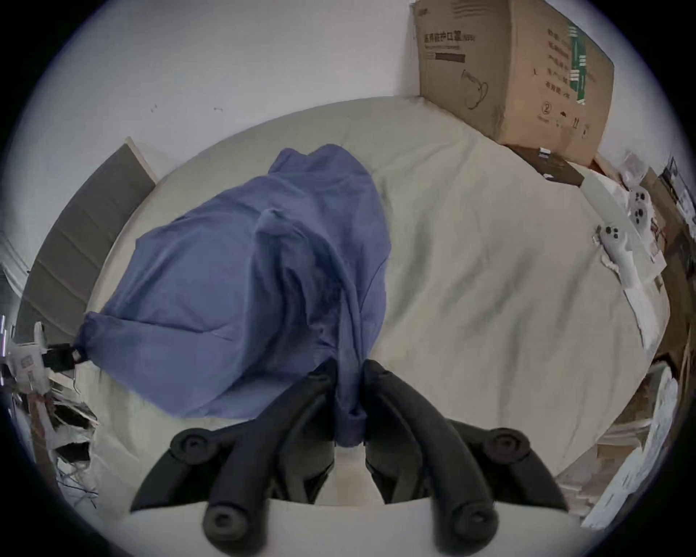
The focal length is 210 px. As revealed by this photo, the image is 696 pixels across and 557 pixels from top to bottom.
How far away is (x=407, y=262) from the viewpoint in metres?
0.208

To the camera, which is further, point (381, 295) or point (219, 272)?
point (219, 272)

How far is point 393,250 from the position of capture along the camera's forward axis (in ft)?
0.713

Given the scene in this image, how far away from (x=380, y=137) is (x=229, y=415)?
53.5 centimetres

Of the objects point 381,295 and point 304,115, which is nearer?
point 381,295

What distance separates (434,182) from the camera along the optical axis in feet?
0.892

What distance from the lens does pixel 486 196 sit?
24.6 cm

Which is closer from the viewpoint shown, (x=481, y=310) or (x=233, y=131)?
(x=481, y=310)

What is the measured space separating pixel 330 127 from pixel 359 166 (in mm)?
289

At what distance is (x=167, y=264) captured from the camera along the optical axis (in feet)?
0.872

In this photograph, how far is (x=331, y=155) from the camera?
1.098 ft

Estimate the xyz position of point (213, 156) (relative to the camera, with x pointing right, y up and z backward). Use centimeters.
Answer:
(-52.8, 47.9, -60.1)

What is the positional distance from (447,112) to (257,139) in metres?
0.639

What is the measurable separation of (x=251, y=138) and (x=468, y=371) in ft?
2.868

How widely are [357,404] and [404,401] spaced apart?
0.030 metres

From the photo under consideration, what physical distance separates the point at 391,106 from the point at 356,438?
84.5 cm

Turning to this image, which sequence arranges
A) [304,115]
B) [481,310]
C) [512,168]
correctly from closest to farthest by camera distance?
1. [481,310]
2. [512,168]
3. [304,115]

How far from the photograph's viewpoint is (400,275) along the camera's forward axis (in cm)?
20.1

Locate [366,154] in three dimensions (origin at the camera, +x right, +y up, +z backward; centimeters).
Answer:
(3.5, 23.4, -34.2)

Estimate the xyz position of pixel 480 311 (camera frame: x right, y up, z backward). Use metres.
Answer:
(0.128, -0.031, -0.170)

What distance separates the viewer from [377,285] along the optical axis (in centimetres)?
18.9

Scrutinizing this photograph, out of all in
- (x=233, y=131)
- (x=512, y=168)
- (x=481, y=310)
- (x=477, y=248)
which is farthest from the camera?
(x=233, y=131)

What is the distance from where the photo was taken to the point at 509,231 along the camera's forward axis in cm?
21.1
